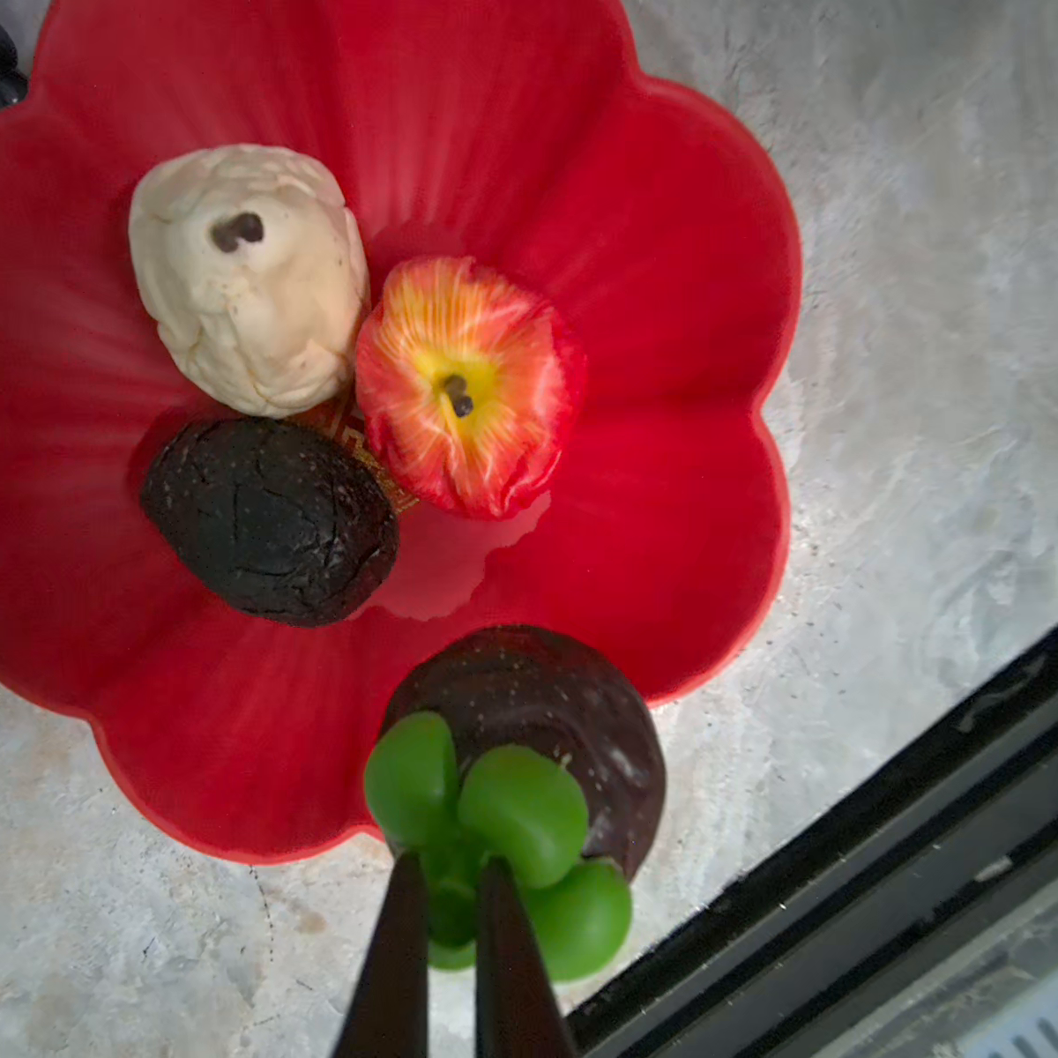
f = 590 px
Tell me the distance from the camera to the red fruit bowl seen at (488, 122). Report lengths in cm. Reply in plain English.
The distance between the lens and the red fruit bowl seen at (488, 122) is 18.5 centimeters.
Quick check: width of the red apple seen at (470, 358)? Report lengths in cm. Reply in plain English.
The estimated width of the red apple seen at (470, 358) is 5.9 centimeters.
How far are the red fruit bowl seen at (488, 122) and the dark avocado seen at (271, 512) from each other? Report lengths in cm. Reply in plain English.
The red fruit bowl seen at (488, 122) and the dark avocado seen at (271, 512) sit about 13.2 centimeters from each other.
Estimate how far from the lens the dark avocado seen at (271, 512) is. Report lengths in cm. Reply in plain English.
The estimated depth of the dark avocado seen at (271, 512) from the camera is 16.6 centimeters.
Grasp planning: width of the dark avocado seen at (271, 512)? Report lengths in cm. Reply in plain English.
The width of the dark avocado seen at (271, 512) is 7.3 centimeters.
